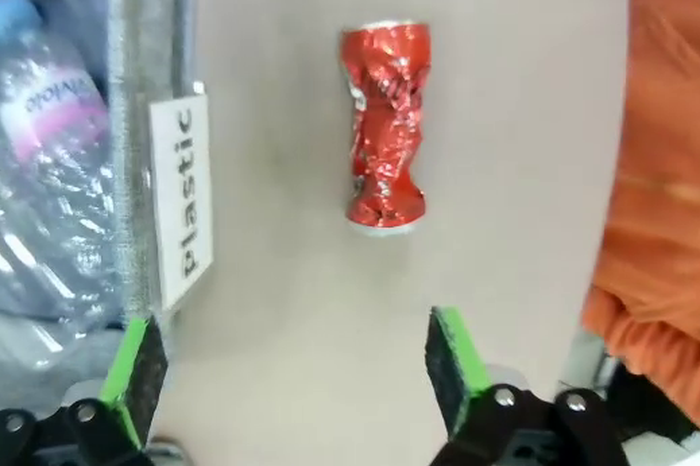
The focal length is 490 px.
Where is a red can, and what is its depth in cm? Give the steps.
Location: (383, 54)
Endpoints: (385, 22), (385, 233)
Apparent size = 233 - 22 = 211 px
Actual size ~ 11.7 cm
Distance from the camera = focal length * actual size / apparent size = 490 * 11.7 / 211 = 27.2 cm
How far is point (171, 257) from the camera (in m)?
0.252
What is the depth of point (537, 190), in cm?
32.8
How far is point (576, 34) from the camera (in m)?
0.299
